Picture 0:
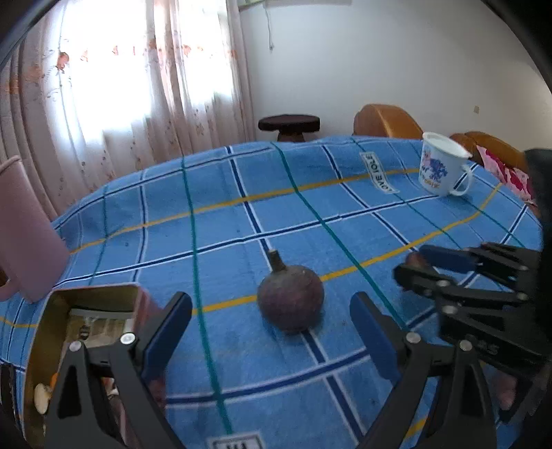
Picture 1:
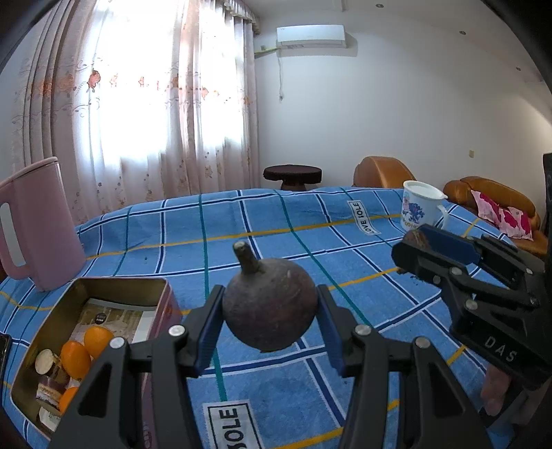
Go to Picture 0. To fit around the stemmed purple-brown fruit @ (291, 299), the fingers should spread 4.8 cm.
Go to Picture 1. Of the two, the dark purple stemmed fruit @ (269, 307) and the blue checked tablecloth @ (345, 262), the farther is the blue checked tablecloth.
